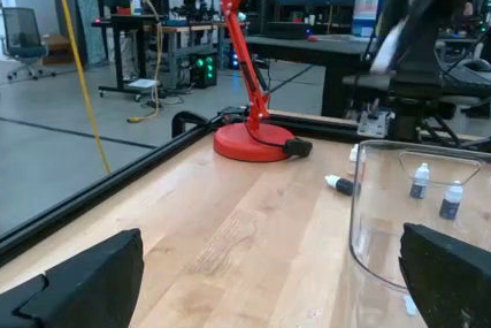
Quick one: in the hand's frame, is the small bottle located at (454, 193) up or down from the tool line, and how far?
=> Down 127 millimeters.
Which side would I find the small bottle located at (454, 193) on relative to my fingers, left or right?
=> Right.
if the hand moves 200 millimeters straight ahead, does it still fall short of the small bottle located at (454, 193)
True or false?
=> True.
